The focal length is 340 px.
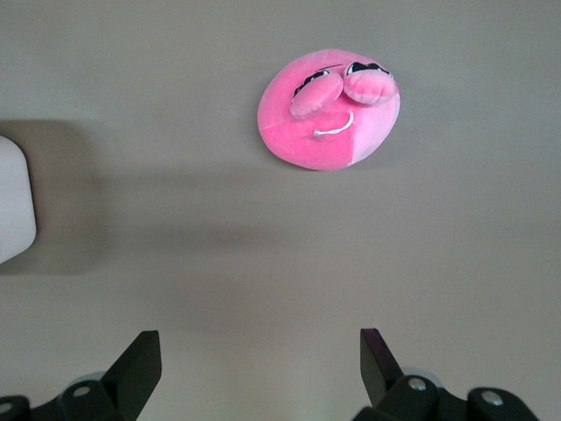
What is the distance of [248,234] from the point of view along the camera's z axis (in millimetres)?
566

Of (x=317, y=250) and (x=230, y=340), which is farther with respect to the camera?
(x=230, y=340)

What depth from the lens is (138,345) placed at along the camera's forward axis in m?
0.14

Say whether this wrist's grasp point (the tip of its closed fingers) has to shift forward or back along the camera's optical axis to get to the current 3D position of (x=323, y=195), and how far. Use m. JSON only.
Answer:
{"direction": "forward", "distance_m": 0.385}

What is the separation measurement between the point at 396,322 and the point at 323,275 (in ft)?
0.52

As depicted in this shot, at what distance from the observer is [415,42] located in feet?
1.62

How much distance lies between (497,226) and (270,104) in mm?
421

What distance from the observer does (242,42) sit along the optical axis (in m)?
0.50

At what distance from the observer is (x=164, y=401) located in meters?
0.64

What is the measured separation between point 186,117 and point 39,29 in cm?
24.8

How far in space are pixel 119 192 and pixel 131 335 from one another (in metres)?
0.26

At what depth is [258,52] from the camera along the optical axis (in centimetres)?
50.3

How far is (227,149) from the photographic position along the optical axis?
0.54 metres

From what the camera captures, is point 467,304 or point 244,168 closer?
point 244,168

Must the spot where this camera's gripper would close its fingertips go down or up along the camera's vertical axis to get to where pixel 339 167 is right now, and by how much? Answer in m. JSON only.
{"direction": "up", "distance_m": 0.120}

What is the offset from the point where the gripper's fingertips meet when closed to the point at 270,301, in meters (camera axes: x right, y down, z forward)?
(-0.010, 0.096, 0.428)

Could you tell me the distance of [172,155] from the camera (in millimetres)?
540

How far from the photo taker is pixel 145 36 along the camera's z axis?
502 mm

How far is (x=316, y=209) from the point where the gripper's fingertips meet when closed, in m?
0.40

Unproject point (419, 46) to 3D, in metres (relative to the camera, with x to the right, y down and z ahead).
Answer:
(0.202, -0.244, 0.495)

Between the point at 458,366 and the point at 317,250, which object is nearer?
the point at 317,250

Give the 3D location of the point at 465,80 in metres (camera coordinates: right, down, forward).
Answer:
(0.275, -0.197, 0.504)

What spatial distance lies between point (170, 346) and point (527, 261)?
0.64 metres

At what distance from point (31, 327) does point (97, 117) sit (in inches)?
15.99

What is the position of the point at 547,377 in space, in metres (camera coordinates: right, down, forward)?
(0.480, 0.300, 0.610)
